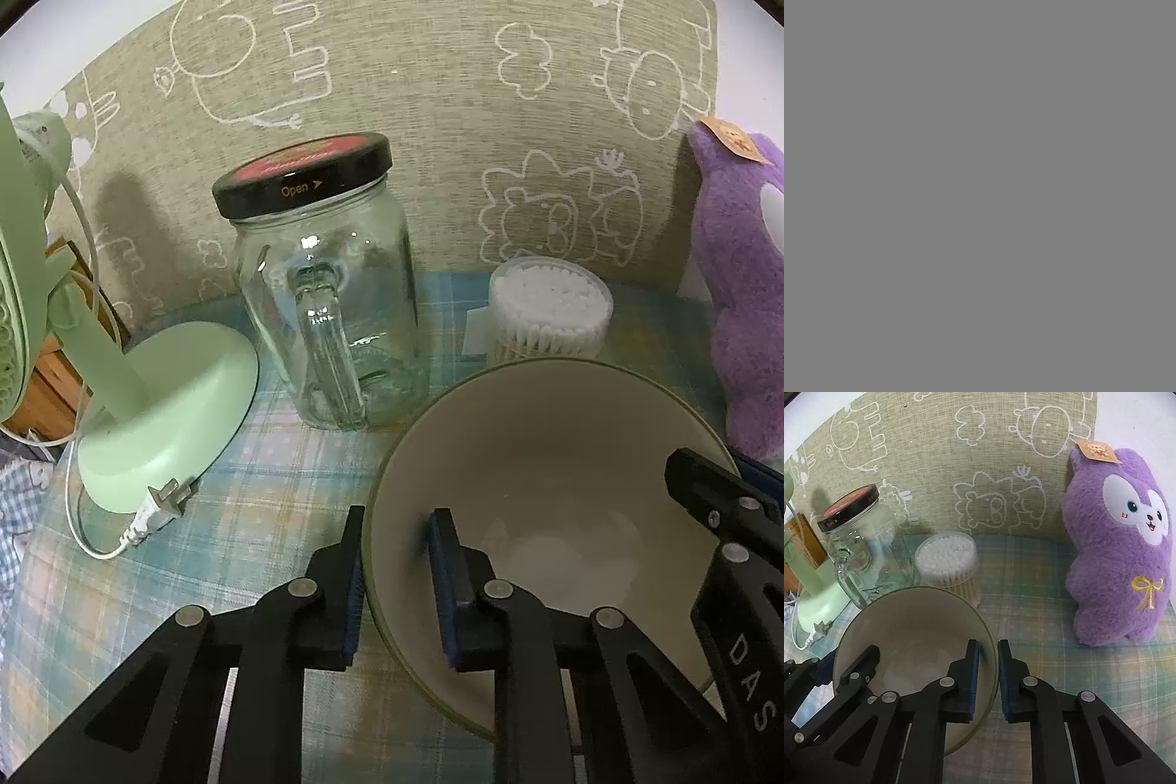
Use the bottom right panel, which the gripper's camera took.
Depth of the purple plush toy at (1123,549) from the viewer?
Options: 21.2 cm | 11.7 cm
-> 11.7 cm
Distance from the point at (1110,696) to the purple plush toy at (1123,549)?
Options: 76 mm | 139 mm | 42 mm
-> 139 mm
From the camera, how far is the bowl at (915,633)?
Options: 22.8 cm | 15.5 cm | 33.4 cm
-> 15.5 cm
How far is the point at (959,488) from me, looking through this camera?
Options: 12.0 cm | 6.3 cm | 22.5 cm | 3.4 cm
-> 22.5 cm
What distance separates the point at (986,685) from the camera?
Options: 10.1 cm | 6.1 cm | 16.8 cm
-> 10.1 cm
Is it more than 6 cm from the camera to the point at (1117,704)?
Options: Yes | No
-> Yes
